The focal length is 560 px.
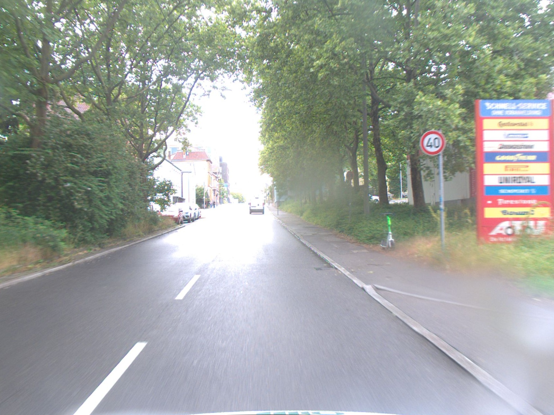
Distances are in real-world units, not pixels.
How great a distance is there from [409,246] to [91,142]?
32.6ft

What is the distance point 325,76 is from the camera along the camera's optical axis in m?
19.5

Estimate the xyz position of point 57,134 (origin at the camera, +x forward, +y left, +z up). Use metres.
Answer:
(16.41, 6.46, 2.06)

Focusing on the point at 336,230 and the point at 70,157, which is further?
the point at 336,230

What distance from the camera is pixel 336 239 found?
911 inches

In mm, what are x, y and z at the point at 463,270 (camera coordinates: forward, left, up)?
(11700, -3879, -1264)

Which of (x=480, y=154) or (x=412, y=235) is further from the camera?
(x=412, y=235)

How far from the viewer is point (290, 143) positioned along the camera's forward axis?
3595 centimetres

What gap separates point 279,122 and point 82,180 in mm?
20279

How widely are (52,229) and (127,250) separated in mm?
4861

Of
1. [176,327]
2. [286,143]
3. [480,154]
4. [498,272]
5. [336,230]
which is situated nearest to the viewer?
[176,327]

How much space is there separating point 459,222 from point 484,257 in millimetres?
7777

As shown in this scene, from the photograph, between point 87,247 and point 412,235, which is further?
point 412,235

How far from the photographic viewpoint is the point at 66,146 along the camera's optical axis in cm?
1689

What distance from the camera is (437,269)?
40.3ft

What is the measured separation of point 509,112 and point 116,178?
11.8 m

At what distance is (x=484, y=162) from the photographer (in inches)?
548

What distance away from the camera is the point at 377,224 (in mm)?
21375

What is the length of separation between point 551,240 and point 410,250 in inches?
176

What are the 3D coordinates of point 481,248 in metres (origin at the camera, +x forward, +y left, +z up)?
(12.41, -4.51, -0.87)

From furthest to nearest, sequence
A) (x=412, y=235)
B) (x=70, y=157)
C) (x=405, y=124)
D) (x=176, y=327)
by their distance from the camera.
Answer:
(x=405, y=124) > (x=412, y=235) > (x=70, y=157) > (x=176, y=327)

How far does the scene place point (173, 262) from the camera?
14.8 metres

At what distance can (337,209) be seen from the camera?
3537 centimetres
